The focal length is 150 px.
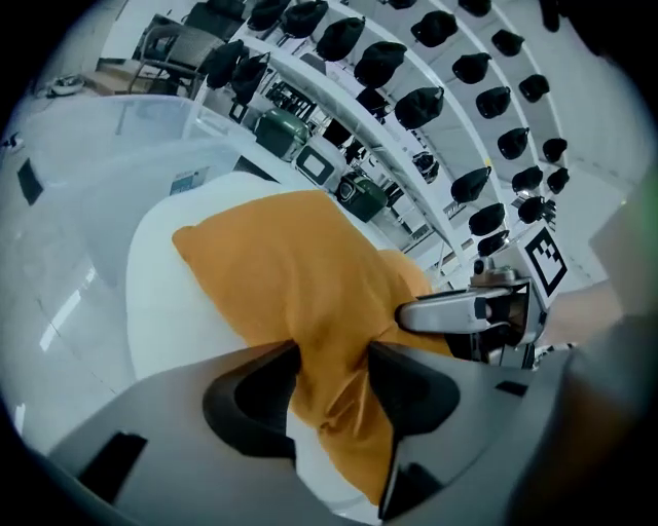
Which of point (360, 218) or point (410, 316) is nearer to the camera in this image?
point (410, 316)

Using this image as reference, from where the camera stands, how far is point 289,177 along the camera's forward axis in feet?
2.43

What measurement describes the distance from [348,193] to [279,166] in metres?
0.47

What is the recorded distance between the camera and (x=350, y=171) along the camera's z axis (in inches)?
42.28

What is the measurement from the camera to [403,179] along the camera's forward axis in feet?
3.41

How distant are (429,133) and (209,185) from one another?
54.47 inches

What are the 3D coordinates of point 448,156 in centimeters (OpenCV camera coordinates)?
(88.2, -81.9, 86.1)

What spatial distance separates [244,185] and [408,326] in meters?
0.43

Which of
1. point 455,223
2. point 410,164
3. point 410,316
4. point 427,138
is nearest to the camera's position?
point 410,316

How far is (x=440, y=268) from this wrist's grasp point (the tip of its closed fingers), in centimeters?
135.8

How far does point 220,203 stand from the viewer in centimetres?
24.6

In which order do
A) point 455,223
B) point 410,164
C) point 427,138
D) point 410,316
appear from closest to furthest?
point 410,316, point 410,164, point 427,138, point 455,223

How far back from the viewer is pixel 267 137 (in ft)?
2.32

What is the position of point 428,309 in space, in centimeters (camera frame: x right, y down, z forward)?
(8.1, 3.7, 11.5)

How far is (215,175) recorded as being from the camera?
399mm

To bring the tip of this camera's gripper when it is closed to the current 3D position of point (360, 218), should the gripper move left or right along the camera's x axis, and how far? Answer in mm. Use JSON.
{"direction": "right", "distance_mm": 207}

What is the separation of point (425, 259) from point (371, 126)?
1332mm

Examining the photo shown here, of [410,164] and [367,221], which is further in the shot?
[367,221]

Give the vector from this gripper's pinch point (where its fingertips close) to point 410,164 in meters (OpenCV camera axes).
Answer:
(0.368, -0.531, 0.506)

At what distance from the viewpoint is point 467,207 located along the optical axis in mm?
1179

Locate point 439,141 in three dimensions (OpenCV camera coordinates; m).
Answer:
(0.774, -0.891, 0.802)

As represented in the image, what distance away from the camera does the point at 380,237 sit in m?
1.27

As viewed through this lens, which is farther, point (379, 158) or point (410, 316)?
point (379, 158)

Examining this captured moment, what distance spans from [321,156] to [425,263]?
4.559ft

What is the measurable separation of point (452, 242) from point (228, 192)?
114.3 centimetres

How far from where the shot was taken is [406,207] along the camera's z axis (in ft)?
10.38
